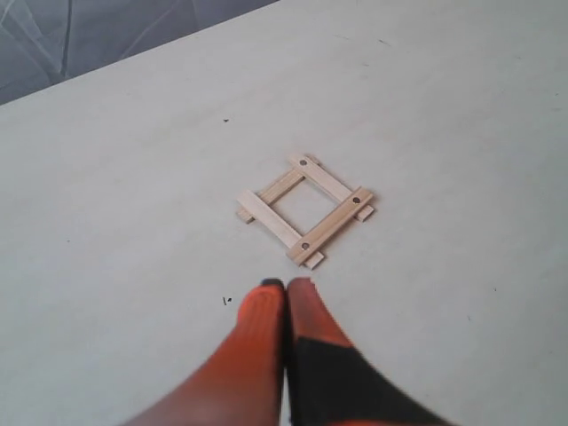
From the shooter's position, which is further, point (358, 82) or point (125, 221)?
point (358, 82)

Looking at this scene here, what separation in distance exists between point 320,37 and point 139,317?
457 millimetres

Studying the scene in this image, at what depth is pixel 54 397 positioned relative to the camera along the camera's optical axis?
35.7 centimetres

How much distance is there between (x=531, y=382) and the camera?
35.1cm

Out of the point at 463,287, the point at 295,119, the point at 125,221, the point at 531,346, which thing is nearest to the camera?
the point at 531,346

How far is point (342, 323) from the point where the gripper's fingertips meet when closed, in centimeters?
28.2

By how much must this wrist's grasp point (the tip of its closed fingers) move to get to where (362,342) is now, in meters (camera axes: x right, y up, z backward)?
(0.067, -0.095, -0.255)

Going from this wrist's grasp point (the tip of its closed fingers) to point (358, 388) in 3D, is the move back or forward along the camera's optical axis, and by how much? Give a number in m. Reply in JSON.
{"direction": "back", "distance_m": 0.051}

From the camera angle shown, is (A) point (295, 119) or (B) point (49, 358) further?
(A) point (295, 119)

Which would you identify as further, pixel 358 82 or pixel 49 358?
pixel 358 82

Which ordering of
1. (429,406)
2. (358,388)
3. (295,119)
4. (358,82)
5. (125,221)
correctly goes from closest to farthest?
1. (358,388)
2. (429,406)
3. (125,221)
4. (295,119)
5. (358,82)

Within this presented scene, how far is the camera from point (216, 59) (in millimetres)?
616

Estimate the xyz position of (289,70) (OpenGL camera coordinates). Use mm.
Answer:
(10, 168, -597)

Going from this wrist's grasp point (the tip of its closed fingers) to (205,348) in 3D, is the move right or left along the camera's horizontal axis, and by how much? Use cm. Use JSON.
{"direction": "left", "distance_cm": 6.7}

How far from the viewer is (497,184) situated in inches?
18.53

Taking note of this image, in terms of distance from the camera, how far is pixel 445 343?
0.371 meters

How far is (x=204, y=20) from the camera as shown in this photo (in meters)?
0.793

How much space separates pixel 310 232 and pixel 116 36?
0.524 m

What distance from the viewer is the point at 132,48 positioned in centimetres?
76.0

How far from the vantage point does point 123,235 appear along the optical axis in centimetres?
44.7

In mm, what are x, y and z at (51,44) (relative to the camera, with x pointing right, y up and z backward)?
(-360, 232, -691)

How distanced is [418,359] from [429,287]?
0.067m

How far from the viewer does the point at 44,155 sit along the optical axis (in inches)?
20.34

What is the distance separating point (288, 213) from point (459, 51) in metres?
0.358

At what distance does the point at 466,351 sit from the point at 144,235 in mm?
317

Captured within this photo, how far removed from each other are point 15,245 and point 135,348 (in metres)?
0.176

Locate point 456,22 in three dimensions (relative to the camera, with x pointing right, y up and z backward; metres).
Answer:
(0.257, 0.252, -0.651)
